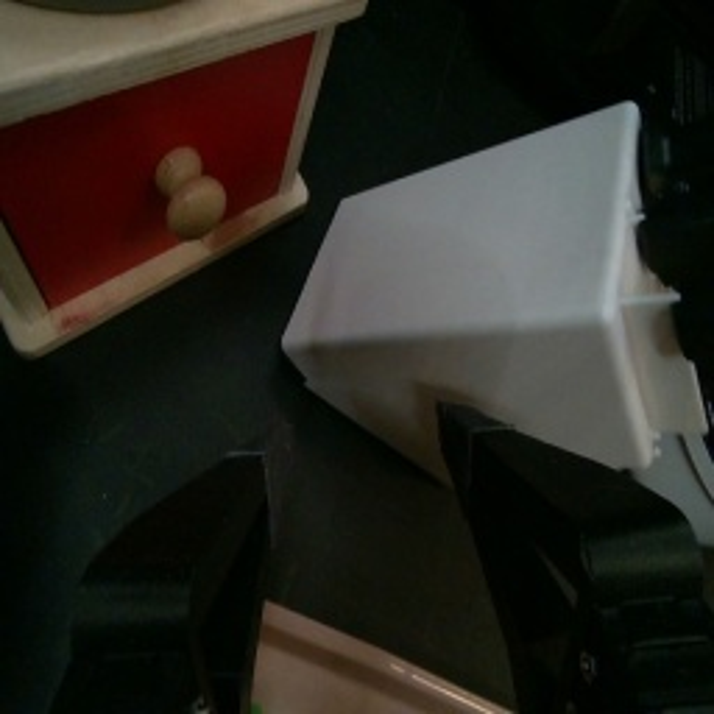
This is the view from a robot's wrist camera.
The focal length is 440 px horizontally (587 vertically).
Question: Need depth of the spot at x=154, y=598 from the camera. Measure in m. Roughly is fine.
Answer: 0.07m or so.

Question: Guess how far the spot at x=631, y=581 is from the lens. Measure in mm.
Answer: About 71mm from the camera.

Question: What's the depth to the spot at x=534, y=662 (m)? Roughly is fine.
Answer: It's 0.10m away.

